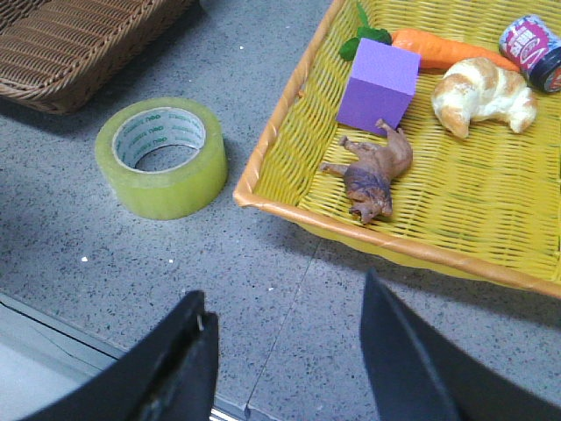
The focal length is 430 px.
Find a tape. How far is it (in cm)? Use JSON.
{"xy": [151, 124], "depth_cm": 41.6}
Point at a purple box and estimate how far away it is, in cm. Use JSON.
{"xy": [382, 79], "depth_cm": 39.3}
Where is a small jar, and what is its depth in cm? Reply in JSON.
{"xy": [529, 43], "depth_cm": 45.1}
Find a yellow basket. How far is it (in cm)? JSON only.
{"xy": [476, 217], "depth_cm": 37.6}
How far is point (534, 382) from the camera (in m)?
0.305
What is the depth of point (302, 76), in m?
0.412
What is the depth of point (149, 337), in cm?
8.8
